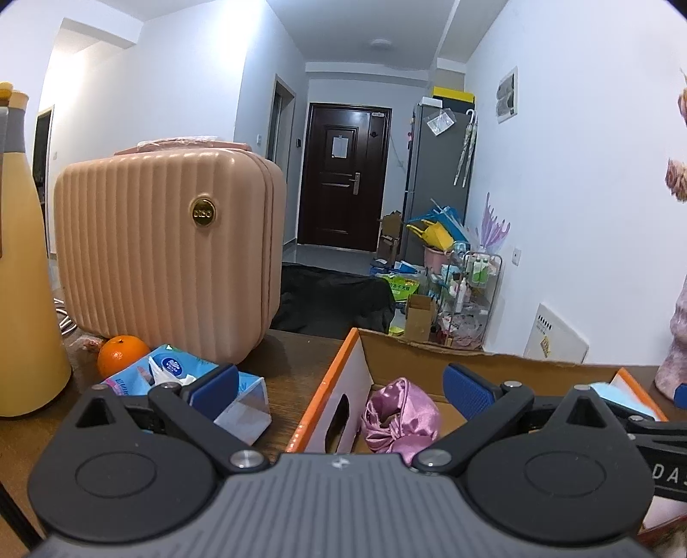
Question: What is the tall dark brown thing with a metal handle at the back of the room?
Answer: A door

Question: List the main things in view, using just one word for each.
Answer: Gripper, case, orange, packet, box, cloth, door, rack

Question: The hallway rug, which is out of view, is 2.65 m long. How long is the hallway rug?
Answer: 2.65 m

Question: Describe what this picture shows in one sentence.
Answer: A black and grey gripper is in front of a table holding a ribbed pink case, an orange, a blue and white packet and an open cardboard box with pink satin cloth in it, with a room and a dark door behind.

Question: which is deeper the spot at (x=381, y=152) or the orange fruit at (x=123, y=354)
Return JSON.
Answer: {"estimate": "spot at (x=381, y=152)"}

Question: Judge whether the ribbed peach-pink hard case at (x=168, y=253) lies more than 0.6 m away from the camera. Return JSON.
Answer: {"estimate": false}

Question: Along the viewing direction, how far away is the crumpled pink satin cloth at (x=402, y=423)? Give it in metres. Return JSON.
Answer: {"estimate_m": 0.2}

